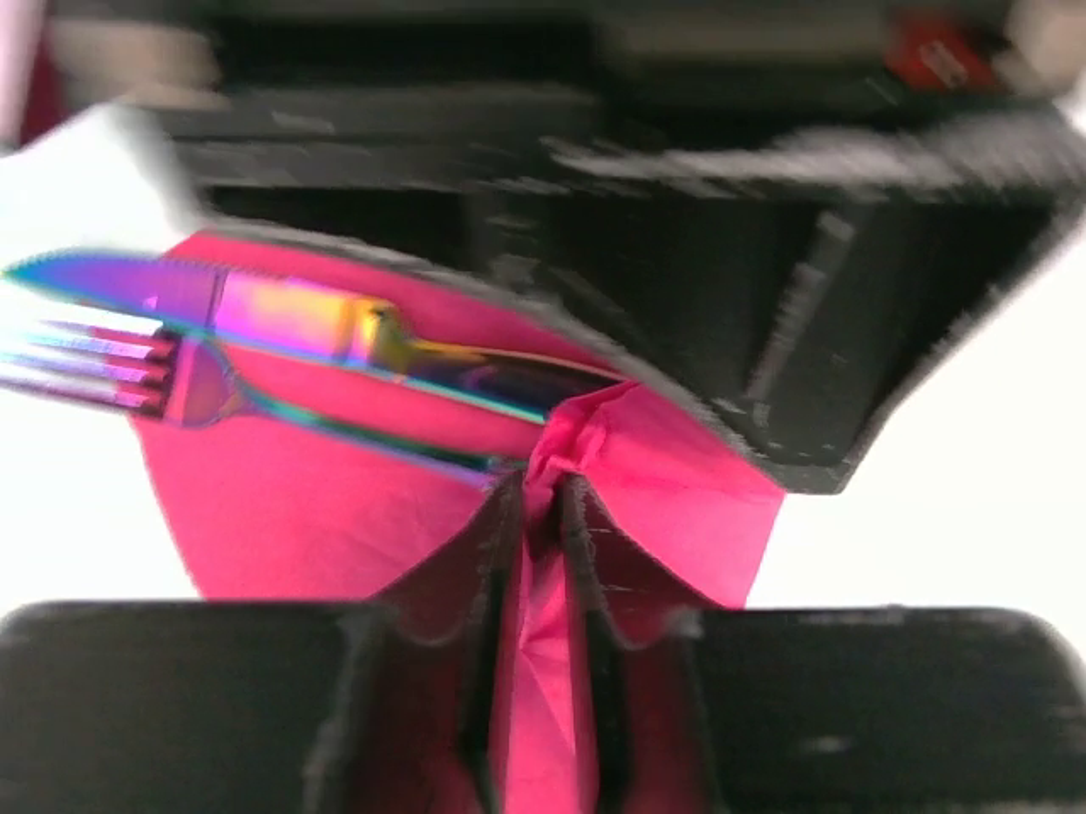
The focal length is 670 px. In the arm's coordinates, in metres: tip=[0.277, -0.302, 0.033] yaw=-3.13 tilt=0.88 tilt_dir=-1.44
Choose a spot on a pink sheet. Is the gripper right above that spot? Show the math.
Pink sheet: at (280, 512)
Spot straight below the gripper: (545, 487)
Offset right in the picture ≈ -0.075 m
Offset up in the picture ≈ -0.010 m
Picture right, in the arm's axes = (cos(yaw), sin(yaw)) = (cos(-3.13), sin(-3.13)) = (-1.000, -0.012)
Picture up, in the arm's axes = (-sin(yaw), cos(yaw)) = (0.012, -1.000)
Move = offset right · picture right + offset up · picture up = -0.075 · (-1.000, -0.012) + (-0.010) · (0.012, -1.000) = (0.075, 0.011) m
Goal = tip + move = (0.277, -0.302) + (0.075, 0.011) = (0.352, -0.291) m
Distance to move = √(0.075² + 0.011²) = 0.076 m
Lined up (within 0.02 m)? 0.076 ≥ 0.02, so no
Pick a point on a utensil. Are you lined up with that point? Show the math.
Utensil: at (333, 326)
Spot straight below the gripper: (545, 487)
Offset right in the picture ≈ -0.059 m
Offset up in the picture ≈ 0.041 m
Picture right, in the arm's axes = (cos(yaw), sin(yaw)) = (cos(-3.13), sin(-3.13)) = (-1.000, -0.012)
Picture up, in the arm's axes = (-sin(yaw), cos(yaw)) = (0.012, -1.000)
Move = offset right · picture right + offset up · picture up = -0.059 · (-1.000, -0.012) + 0.041 · (0.012, -1.000) = (0.059, -0.040) m
Goal = tip + move = (0.277, -0.302) + (0.059, -0.040) = (0.336, -0.342) m
Distance to move = √(0.059² + (-0.040)²) = 0.071 m
Lined up (within 0.02 m)? 0.071 ≥ 0.02, so no
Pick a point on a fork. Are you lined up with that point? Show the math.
Fork: at (85, 355)
Spot straight below the gripper: (545, 487)
Offset right in the picture ≈ -0.135 m
Offset up in the picture ≈ 0.034 m
Picture right, in the arm's axes = (cos(yaw), sin(yaw)) = (cos(-3.13), sin(-3.13)) = (-1.000, -0.012)
Picture up, in the arm's axes = (-sin(yaw), cos(yaw)) = (0.012, -1.000)
Move = offset right · picture right + offset up · picture up = -0.135 · (-1.000, -0.012) + 0.034 · (0.012, -1.000) = (0.135, -0.032) m
Goal = tip + move = (0.277, -0.302) + (0.135, -0.032) = (0.412, -0.334) m
Distance to move = √(0.135² + (-0.032)²) = 0.139 m
Lined up (within 0.02 m)? 0.139 ≥ 0.02, so no
